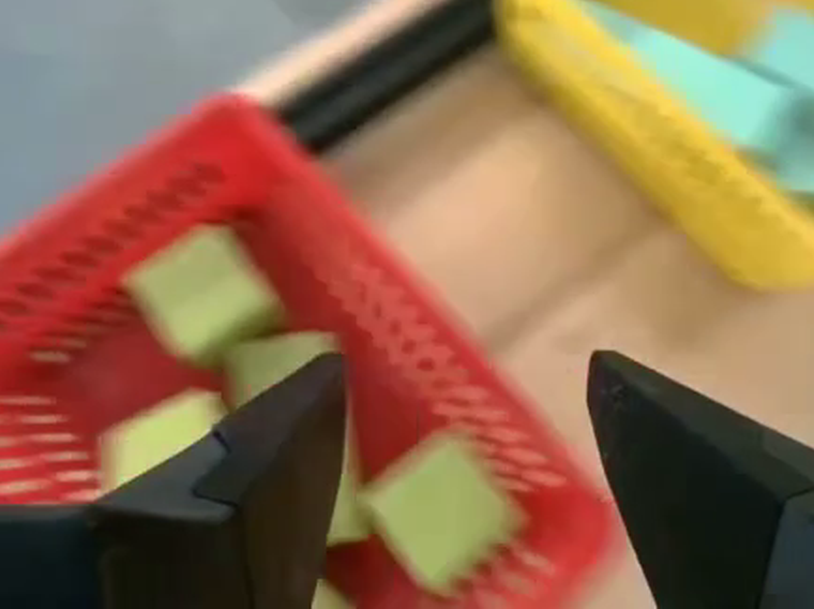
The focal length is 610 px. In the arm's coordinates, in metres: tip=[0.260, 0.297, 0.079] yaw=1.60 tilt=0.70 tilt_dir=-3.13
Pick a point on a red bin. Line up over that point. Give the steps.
Red bin: at (98, 310)
Spot straight below the gripper: (453, 426)
Offset right in the picture ≈ -0.109 m
Offset up in the picture ≈ 0.036 m
Picture right, in the arm's axes = (cos(yaw), sin(yaw)) = (cos(1.60), sin(1.60)) = (-0.029, 1.000)
Picture up, in the arm's axes = (-sin(yaw), cos(yaw)) = (-1.000, -0.029)
Move = offset right × picture right + offset up × picture up = -0.109 × (-0.029, 1.000) + 0.036 × (-1.000, -0.029) = (-0.033, -0.110) m
New position = tip + move = (0.260, 0.297) + (-0.033, -0.110) = (0.227, 0.187) m
Length of the move = √((-0.033)² + (-0.110)²) = 0.115 m
Lined up before moving (within 0.02 m)? 0.115 ≥ 0.02, so no
